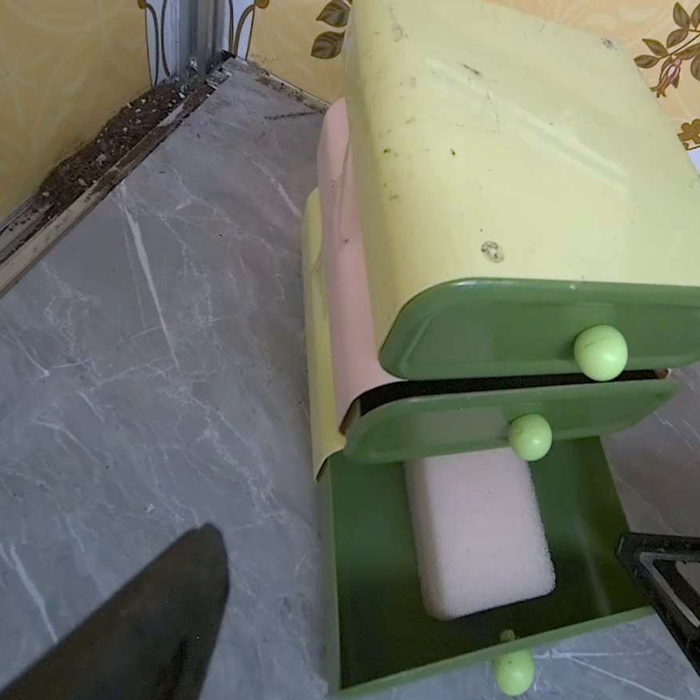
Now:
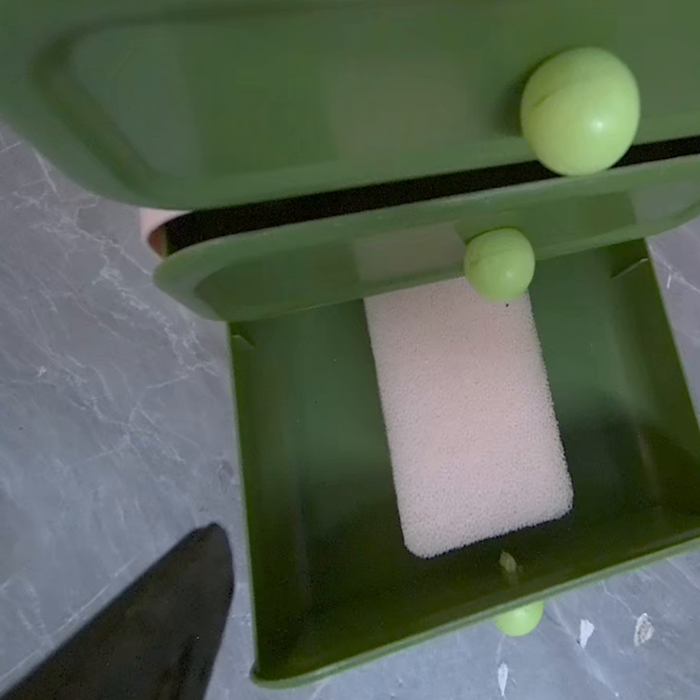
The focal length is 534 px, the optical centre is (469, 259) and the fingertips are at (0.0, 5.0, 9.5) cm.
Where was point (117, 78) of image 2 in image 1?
[449, 322]
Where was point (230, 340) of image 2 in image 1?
[309, 490]
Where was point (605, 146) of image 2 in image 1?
[612, 368]
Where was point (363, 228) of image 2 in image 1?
[475, 402]
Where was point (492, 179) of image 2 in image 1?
[553, 380]
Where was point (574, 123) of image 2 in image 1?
[600, 356]
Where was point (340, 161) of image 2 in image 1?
[492, 364]
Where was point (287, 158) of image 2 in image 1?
[471, 360]
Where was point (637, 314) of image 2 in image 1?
[594, 489]
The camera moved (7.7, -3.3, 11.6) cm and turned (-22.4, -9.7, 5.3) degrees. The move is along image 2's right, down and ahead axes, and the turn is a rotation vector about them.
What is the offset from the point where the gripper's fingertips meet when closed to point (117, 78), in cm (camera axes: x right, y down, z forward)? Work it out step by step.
Same point in image 1: (449, 322)
Lens distortion: small
With the camera's turn undone = (449, 322) rotated by (22.4, 9.7, -5.3) degrees = (538, 106)
Shift in x = 538 - 117 = 421 px
Pixels from centre = 538 - 469 = 69 px
Depth = (focal length * move right - pixels from centre * move ahead) / shift = (534 * 7.7 - 69 * 11.6) / 421 = (4111.8 - 800.4) / 421 = 3311.4 / 421 = 7.9 cm
Right of the camera: about -5.2 cm
Down from the camera: about -2.5 cm
From the fingertips = (right, down, depth) - fingertips = (-5.2, -2.5, 7.9) - (0.0, 5.0, 9.5) = (-5.2, -7.5, -1.6) cm
Between the fingers? no
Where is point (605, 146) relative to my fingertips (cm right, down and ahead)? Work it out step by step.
Same point in image 1: (612, 368)
Lens distortion: small
With the camera's turn undone = (612, 368) rotated by (22.4, 9.7, -5.3) degrees = (716, 137)
Shift in x = 716 - 605 = 111 px
Pixels from centre = 716 - 469 = 247 px
Depth = (focal length * move right - pixels from centre * move ahead) / shift = (534 * 7.7 - 247 * 11.6) / 111 = (4111.8 - 2865.2) / 111 = 1246.6 / 111 = 11.2 cm
Right of the camera: about 2.8 cm
Down from the camera: about -2.2 cm
From the fingertips = (right, down, depth) - fingertips = (2.8, -2.2, 11.2) - (0.0, 5.0, 9.5) = (2.8, -7.2, 1.7) cm
Between the fingers? no
